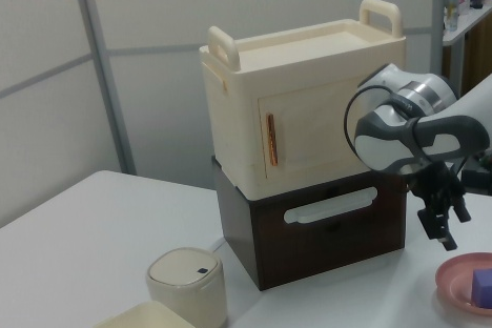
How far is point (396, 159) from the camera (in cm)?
95.4
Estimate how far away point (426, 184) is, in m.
1.120
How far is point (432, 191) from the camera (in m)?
1.126
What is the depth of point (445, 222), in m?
1.143
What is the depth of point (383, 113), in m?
0.972
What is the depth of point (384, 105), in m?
0.985
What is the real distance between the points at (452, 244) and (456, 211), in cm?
9.5
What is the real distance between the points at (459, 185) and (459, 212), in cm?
5.2
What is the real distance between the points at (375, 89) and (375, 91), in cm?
0.3
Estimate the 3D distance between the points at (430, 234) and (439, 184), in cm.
9.0
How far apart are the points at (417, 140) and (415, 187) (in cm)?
25.0
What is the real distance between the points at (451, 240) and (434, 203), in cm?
7.6
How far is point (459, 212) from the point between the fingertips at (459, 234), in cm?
4.9
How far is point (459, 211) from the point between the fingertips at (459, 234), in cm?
5.0
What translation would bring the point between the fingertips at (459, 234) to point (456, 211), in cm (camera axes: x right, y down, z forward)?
0.1, -4.5, 2.5
